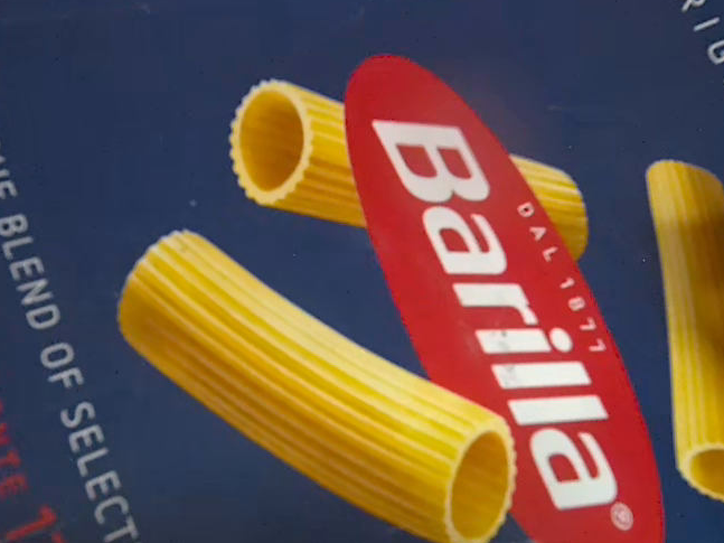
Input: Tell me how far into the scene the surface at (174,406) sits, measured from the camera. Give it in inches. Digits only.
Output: 3.7
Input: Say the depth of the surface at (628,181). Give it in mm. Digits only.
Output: 139
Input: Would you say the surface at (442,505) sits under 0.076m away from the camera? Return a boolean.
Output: false
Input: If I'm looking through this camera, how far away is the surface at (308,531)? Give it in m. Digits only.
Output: 0.093
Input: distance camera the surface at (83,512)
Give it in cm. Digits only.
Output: 8.5
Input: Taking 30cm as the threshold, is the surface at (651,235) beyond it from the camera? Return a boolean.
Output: false
